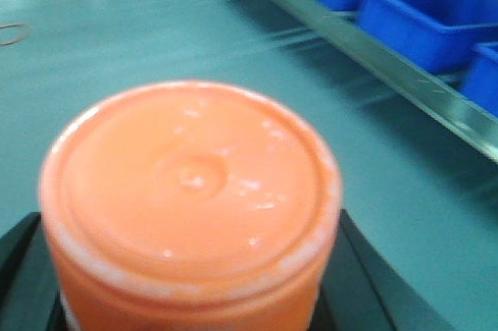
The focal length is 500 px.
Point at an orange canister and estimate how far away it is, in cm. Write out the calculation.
Location: (189, 194)
Opposite edges: (43, 223), (337, 223)
Span in pixels = 337 − 43 = 294 px
True span ≈ 5.0 cm
Depth = focal length × true span ÷ span in pixels = 500 × 5.0 ÷ 294 = 8.5 cm
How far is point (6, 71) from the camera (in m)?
2.00
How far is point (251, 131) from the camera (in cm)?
10.1
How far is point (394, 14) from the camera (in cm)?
159.9
